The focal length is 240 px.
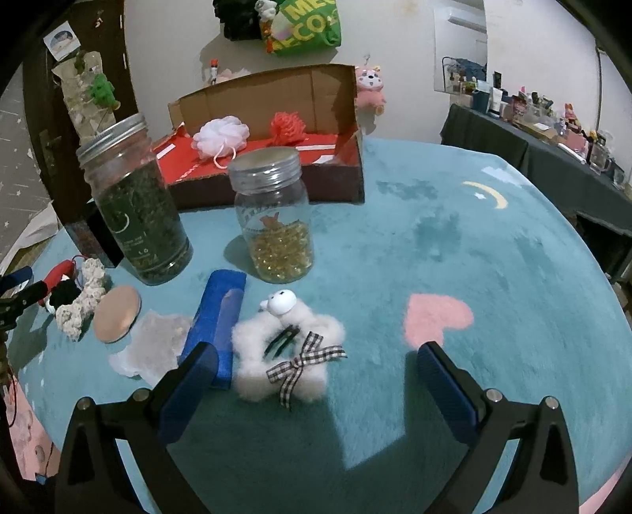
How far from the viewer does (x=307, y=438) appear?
0.091 metres

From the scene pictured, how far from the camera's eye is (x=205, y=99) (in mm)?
350

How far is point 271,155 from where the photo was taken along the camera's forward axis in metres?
0.117

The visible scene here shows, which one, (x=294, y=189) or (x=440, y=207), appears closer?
(x=294, y=189)

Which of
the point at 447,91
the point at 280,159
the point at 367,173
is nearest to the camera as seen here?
the point at 280,159

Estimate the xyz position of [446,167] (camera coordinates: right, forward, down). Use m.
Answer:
(0.185, 0.286, -0.153)

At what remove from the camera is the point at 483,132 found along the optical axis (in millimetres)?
620

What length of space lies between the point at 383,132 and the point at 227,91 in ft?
3.119

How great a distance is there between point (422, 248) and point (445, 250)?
2.0 cm

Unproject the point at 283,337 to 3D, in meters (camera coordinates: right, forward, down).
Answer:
(-0.016, 0.118, 0.031)

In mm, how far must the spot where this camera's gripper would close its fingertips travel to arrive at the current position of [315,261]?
62

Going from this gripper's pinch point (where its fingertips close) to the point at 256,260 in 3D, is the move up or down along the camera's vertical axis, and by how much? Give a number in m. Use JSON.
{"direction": "up", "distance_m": 0.045}

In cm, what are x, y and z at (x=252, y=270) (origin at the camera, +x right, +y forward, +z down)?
(-4.6, 17.0, -0.3)

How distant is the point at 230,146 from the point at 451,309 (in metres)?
0.378

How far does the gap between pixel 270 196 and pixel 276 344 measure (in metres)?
0.075

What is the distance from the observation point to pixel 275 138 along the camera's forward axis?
34.3cm

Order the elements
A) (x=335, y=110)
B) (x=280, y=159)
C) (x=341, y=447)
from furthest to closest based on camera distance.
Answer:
(x=335, y=110) → (x=280, y=159) → (x=341, y=447)

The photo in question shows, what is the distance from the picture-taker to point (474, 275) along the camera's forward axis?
148 mm

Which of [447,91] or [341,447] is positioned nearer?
[341,447]

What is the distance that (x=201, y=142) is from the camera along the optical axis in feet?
1.064

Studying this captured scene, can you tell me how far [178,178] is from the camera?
0.326 m

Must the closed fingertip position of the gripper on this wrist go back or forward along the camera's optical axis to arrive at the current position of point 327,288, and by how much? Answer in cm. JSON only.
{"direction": "forward", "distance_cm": 2.3}

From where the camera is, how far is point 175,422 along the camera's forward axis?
0.061 meters

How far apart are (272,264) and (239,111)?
397 millimetres

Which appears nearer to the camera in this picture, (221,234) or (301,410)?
(301,410)

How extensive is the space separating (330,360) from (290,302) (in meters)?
0.037

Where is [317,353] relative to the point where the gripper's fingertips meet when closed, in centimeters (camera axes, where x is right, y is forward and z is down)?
(-0.1, -2.2, 0.0)
